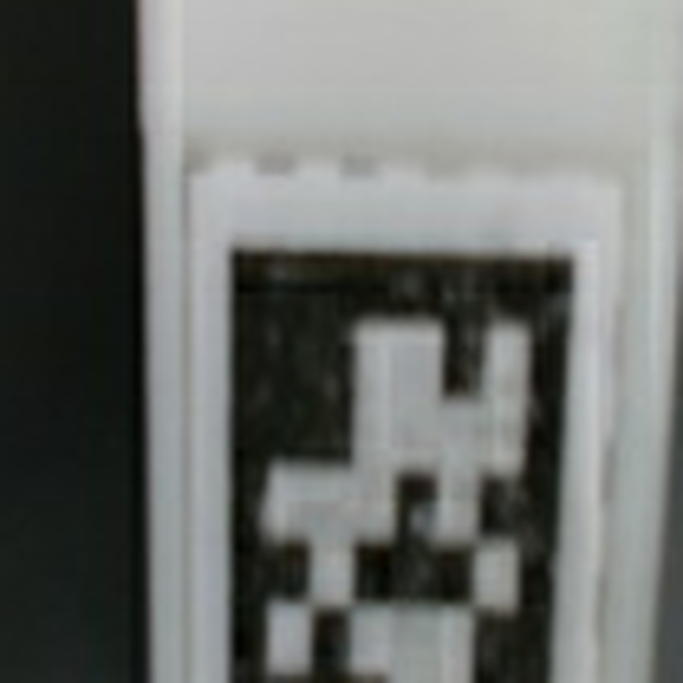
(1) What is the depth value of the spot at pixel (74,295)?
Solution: around 9.8 cm
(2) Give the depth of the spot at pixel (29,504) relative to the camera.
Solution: around 9.9 cm
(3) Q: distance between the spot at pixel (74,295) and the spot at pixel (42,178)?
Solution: around 0.7 cm
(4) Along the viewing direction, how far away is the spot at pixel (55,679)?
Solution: around 10.2 cm
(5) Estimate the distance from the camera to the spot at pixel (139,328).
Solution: around 9.9 cm
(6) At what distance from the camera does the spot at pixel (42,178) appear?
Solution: around 9.6 cm
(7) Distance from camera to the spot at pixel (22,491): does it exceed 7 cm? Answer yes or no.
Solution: yes
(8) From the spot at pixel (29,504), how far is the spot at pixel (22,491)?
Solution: around 0.1 cm
